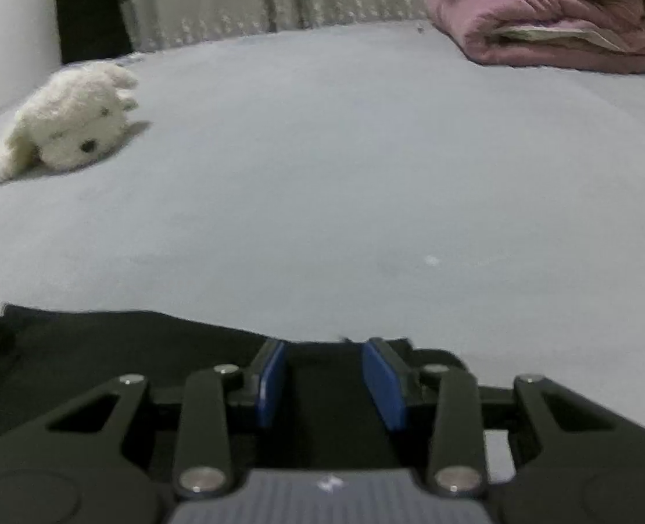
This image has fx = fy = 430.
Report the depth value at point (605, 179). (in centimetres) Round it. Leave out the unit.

28

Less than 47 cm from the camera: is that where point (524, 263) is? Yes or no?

Yes

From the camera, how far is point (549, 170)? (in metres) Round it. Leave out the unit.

0.31

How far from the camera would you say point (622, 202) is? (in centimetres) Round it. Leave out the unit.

26

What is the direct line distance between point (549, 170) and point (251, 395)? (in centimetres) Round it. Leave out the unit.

31

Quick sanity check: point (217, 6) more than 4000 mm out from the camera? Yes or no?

No

